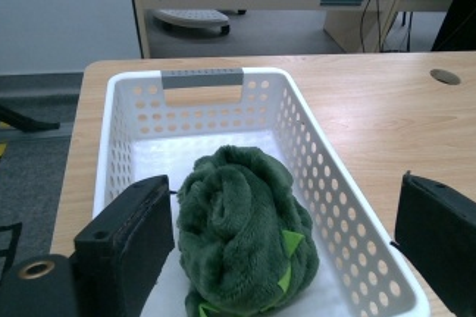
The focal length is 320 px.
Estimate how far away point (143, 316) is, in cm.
22.2
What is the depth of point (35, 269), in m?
0.062
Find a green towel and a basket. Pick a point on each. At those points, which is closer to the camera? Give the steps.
Green towel: at (250, 257), depth ≈ 16.6 cm
Basket: at (360, 310), depth ≈ 22.4 cm
Compare the depths: 16.6 < 22.4
Answer: green towel
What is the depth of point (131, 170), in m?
0.302
